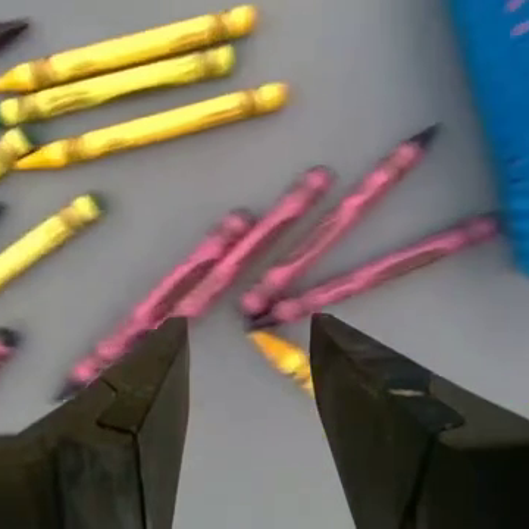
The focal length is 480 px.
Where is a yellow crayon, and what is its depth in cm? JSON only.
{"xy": [180, 122], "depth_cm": 15.9}
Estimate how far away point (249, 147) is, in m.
0.17
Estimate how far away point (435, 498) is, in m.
0.06
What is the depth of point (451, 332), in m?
0.17
